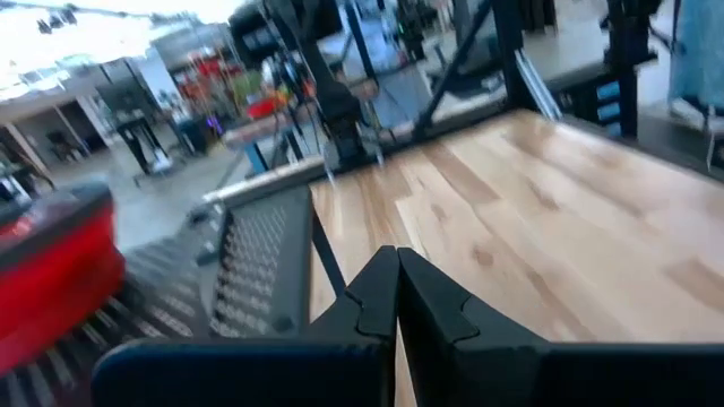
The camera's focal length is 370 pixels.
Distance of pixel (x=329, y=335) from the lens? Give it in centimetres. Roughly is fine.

~6 cm

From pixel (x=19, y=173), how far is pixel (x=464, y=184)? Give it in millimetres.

~4831 mm

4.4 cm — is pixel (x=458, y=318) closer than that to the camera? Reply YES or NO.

NO

